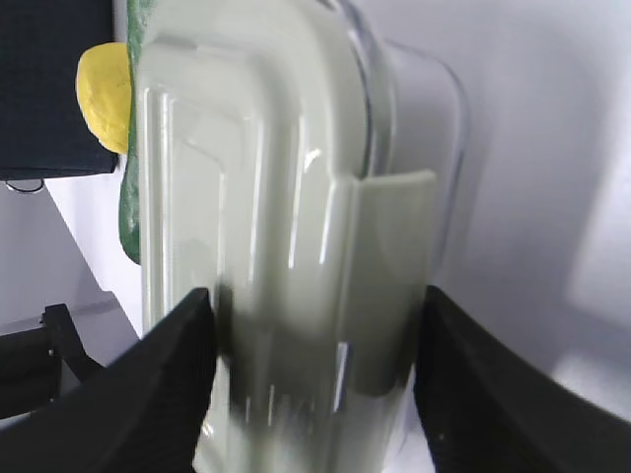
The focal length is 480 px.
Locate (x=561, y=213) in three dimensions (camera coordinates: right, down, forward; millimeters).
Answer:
(53, -1, 106)

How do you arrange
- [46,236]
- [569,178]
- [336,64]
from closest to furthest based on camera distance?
[336,64]
[569,178]
[46,236]

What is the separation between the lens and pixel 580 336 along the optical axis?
10.7cm

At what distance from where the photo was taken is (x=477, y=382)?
0.081m

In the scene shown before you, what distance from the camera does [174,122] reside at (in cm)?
12.5

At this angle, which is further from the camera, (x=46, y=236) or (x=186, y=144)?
(x=46, y=236)

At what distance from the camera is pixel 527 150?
11.1 centimetres

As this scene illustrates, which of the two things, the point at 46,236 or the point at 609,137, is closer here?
the point at 609,137

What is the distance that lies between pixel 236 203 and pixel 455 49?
0.069 m

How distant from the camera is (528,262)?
114 mm

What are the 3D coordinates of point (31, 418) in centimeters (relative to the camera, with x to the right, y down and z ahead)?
(-4.1, 2.8, 6.9)

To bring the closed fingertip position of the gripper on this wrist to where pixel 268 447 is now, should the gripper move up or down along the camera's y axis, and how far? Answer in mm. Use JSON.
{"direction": "down", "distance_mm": 25}

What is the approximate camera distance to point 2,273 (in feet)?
3.147

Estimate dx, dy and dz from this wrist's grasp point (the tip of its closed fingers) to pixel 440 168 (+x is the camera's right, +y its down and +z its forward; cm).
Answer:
(3.2, -3.8, 0.2)

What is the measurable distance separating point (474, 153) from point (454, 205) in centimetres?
1.5

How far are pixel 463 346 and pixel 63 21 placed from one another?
34.8cm

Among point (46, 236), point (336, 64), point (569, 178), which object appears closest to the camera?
point (336, 64)

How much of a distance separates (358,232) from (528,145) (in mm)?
53

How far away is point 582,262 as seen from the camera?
104mm

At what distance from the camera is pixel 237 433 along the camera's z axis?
0.115m

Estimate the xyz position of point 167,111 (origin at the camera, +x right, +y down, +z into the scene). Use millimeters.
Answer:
(-40, -28, 128)

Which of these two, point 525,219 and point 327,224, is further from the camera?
point 525,219

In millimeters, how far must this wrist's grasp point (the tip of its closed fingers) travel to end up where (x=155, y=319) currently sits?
64

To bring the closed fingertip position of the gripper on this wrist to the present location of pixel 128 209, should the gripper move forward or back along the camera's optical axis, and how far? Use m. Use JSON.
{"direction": "forward", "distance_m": 0.125}

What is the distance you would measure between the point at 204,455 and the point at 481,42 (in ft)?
0.431

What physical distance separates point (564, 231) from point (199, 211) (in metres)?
0.084

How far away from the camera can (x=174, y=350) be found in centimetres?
8.9
